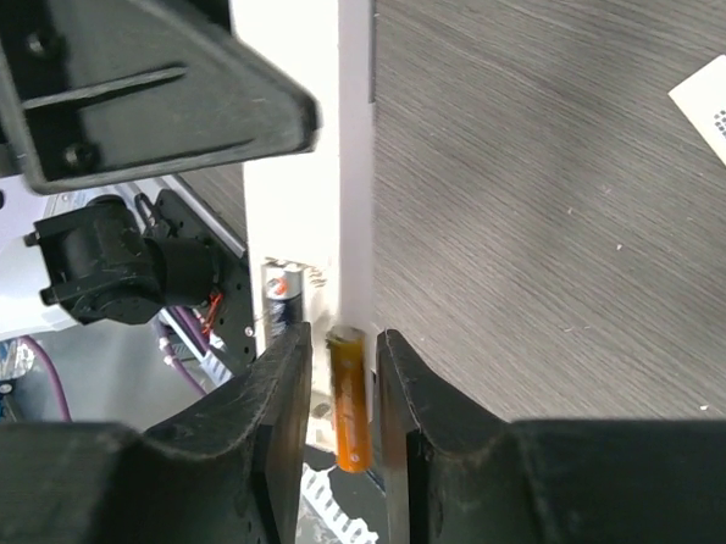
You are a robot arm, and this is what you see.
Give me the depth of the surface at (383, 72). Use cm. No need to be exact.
39 cm
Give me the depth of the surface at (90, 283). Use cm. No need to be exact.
37 cm
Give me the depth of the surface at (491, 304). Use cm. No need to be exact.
34 cm
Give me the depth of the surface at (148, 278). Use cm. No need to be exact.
40 cm
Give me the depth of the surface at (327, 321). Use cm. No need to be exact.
14 cm
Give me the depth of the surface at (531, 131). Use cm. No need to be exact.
33 cm
